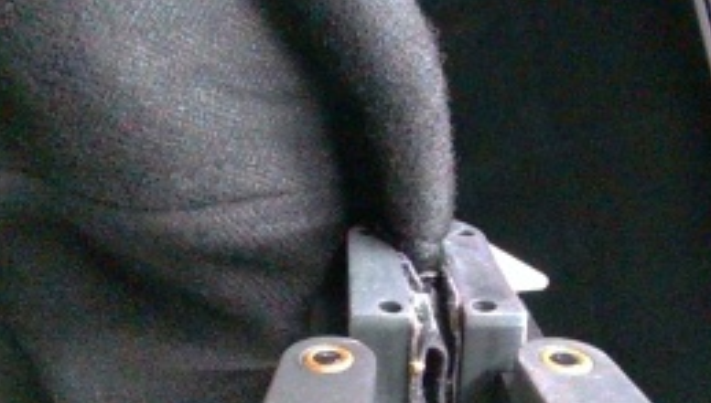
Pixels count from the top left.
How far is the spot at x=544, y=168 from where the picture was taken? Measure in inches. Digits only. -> 51.4
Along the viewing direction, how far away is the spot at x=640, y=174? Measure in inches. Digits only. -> 47.2
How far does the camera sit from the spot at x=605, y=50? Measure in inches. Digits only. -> 48.1
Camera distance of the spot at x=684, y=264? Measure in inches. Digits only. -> 45.8
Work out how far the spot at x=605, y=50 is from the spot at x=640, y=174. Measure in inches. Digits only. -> 10.3
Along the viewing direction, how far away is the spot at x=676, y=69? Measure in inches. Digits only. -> 45.3
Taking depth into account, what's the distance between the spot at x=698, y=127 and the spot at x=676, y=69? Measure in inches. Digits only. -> 4.7
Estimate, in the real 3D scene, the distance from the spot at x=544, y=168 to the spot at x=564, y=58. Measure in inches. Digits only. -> 9.1
